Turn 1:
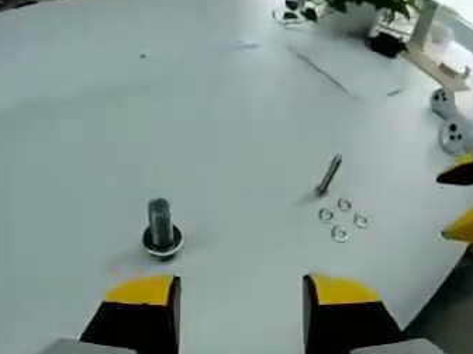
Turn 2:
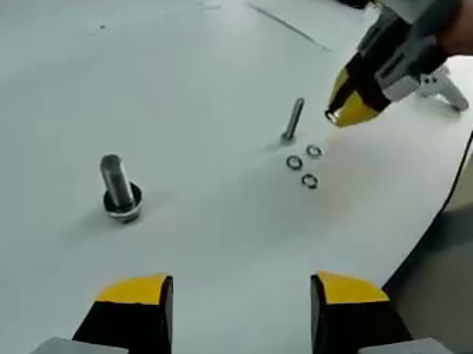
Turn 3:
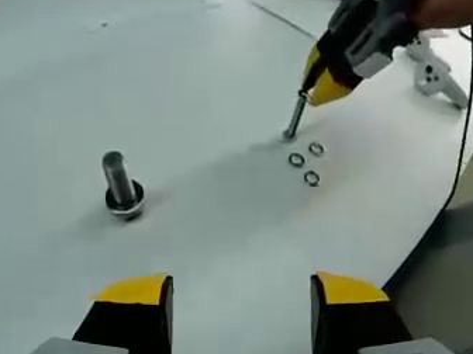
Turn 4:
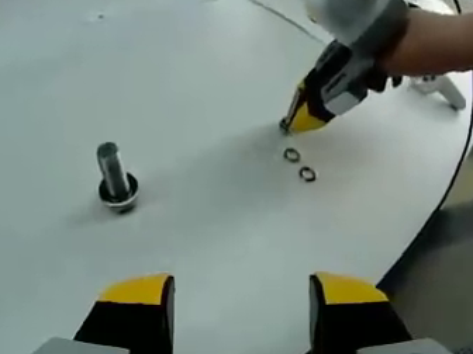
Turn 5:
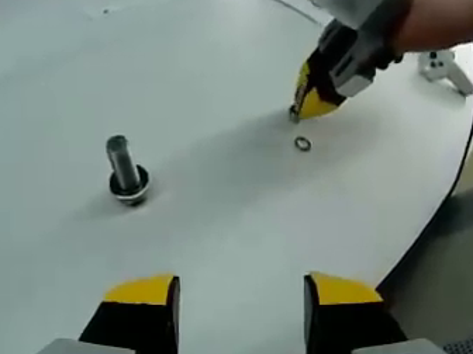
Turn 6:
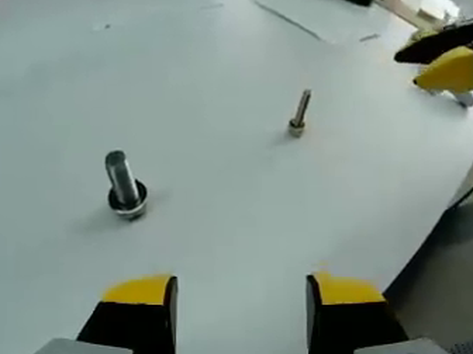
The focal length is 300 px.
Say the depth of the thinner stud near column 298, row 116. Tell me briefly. Somewhere near 0.323 metres.
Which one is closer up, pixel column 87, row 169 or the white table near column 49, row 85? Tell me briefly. Pixel column 87, row 169 is closest.
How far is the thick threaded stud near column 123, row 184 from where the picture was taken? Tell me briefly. Somewhere near 0.228 metres.
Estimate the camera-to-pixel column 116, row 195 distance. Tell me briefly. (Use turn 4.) 0.242 metres, roughly.
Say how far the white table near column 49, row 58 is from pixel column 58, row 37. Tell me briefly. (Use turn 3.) 0.079 metres
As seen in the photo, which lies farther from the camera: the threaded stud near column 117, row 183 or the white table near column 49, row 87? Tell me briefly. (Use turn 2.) The white table is more distant.
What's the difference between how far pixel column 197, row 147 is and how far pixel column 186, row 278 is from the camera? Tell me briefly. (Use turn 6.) 0.088 metres more distance.
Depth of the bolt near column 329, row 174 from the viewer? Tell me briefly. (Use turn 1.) Its depth is about 0.329 metres.
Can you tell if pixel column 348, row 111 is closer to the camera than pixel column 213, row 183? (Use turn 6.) No
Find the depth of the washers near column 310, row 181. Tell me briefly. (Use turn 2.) Roughly 0.316 metres from the viewpoint.
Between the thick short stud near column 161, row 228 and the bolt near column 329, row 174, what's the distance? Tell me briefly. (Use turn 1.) It comes to 0.196 metres.
